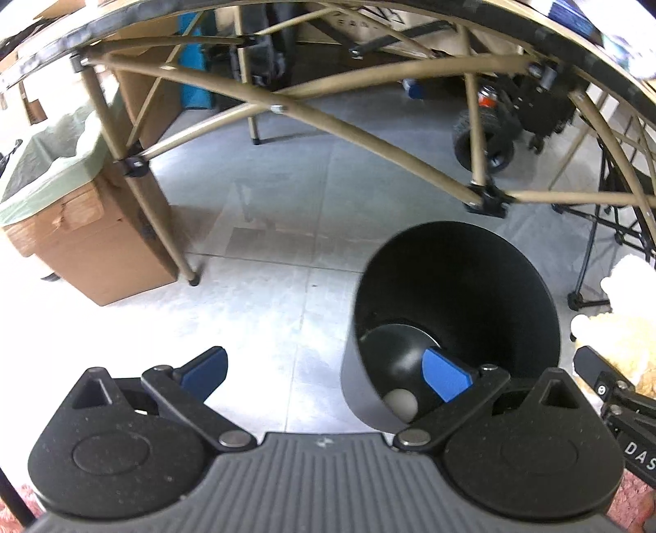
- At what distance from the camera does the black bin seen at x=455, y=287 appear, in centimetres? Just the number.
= 37.8
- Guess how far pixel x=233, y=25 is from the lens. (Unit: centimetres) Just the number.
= 52.6
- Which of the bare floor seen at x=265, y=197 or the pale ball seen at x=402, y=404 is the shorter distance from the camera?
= pale ball
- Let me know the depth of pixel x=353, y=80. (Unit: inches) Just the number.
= 7.6
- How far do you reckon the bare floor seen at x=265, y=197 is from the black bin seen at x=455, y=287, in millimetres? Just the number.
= 454
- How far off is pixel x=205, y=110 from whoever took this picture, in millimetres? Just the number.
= 834
